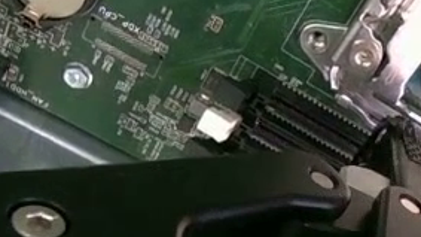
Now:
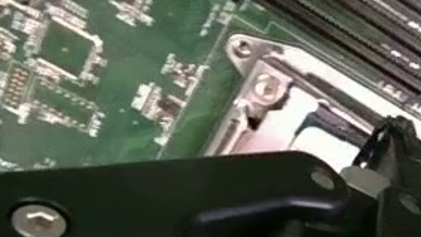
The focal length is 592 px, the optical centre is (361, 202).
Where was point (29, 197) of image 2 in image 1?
on the gripper
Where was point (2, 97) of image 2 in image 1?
out of view
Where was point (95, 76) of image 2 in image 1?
out of view
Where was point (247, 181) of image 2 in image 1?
on the gripper
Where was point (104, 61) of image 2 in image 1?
out of view
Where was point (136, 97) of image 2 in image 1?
out of view
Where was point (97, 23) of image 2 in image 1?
out of view
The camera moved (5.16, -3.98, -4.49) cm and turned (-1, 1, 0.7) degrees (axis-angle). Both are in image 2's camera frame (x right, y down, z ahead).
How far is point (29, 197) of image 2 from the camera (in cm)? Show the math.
Same point in image 1: it moves with the camera, so can't triangulate
Depth ≈ 7.7 cm
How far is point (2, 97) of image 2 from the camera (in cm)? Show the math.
Same point in image 1: out of view, so can't triangulate
Depth ≈ 18.9 cm
